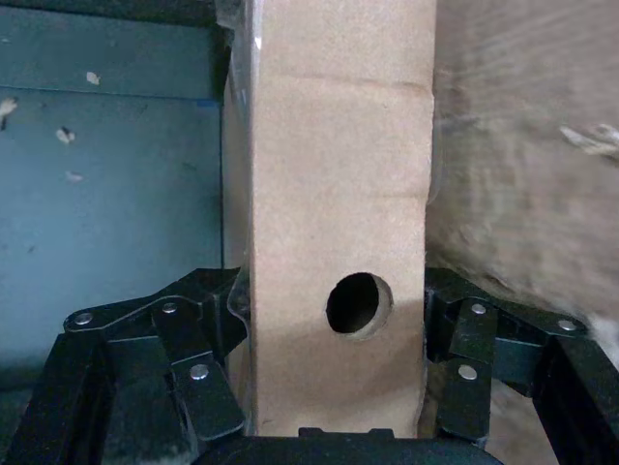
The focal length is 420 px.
Q: Tell me how far into the scene the cardboard box at pixel (338,194) sits, measured from the camera. [inches]
A: 4.5
Q: closer to camera: the spot at pixel (197,154) or the carton at pixel (565,194)?
A: carton at pixel (565,194)
Q: Farther one, the spot at pixel (580,311) or the spot at pixel (454,410)?
A: spot at pixel (580,311)
